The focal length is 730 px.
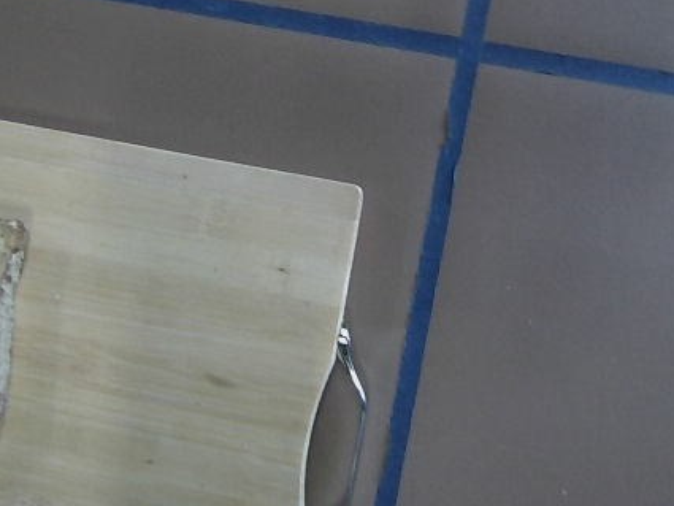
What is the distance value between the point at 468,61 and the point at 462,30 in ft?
0.048

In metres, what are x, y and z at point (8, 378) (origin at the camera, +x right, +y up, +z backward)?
(-0.154, -0.059, -0.352)

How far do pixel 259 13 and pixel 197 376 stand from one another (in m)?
0.173

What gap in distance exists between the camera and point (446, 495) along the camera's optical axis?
13.80 inches

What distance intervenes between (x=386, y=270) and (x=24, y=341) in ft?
0.567

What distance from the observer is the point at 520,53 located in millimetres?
336

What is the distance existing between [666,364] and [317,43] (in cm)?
22.1

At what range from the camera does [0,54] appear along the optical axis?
35.7 centimetres

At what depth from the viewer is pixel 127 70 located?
0.352 meters

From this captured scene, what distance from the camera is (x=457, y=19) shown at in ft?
1.107

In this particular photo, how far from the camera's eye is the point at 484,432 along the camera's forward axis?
13.68 inches

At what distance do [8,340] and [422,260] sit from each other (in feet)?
0.649

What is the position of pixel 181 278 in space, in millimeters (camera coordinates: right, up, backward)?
(-72, -12, -343)

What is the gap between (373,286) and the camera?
0.347m

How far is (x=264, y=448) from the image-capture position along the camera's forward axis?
13.56 inches

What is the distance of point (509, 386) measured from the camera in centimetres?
34.5

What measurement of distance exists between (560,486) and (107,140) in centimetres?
26.7

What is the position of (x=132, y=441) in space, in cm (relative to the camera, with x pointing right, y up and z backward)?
(-9.5, -8.7, -34.9)
